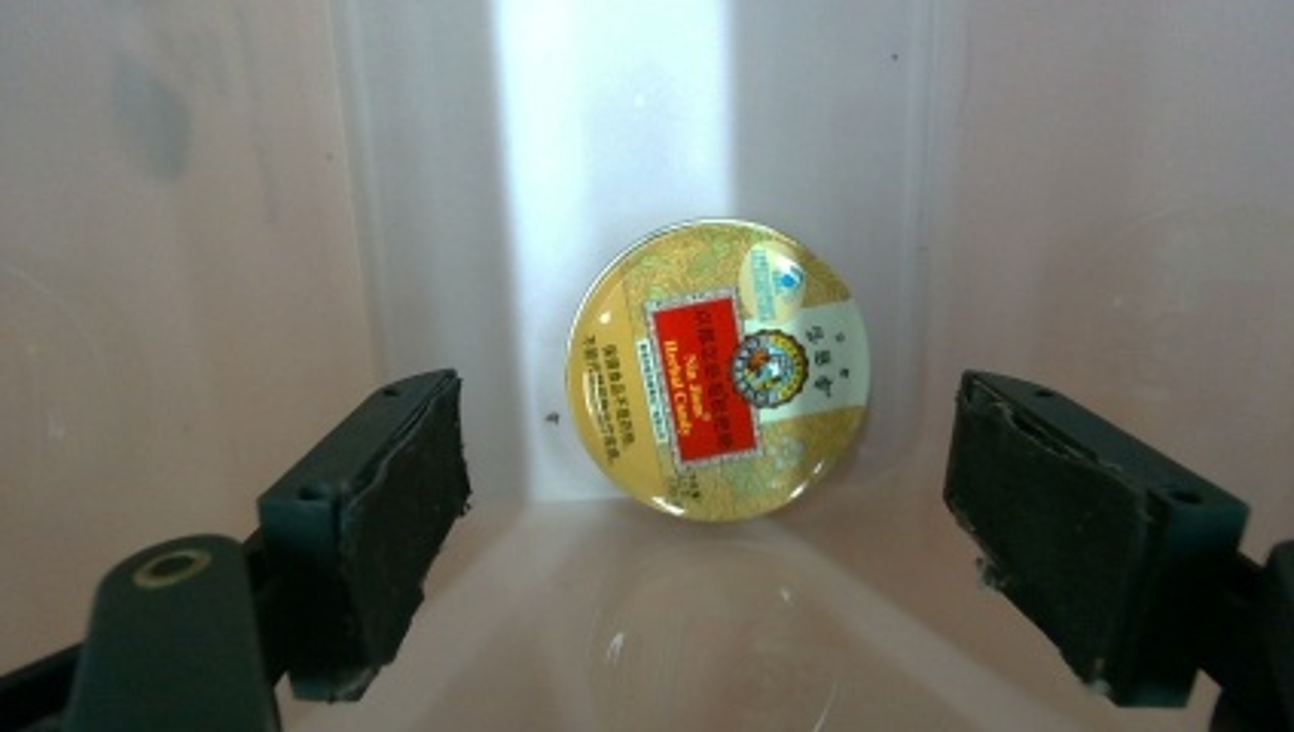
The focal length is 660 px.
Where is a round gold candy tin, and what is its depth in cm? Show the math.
Pixel: (715, 355)
Edge pixels: (569, 370), (868, 370)
Apparent span = 868 - 569 = 299 px
Real span ≈ 6.8 cm
Distance from the camera = focal length × real span / apparent span = 660 × 6.8 / 299 = 15.0 cm
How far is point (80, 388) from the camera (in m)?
0.170
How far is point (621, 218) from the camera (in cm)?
16.6
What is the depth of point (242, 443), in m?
0.172
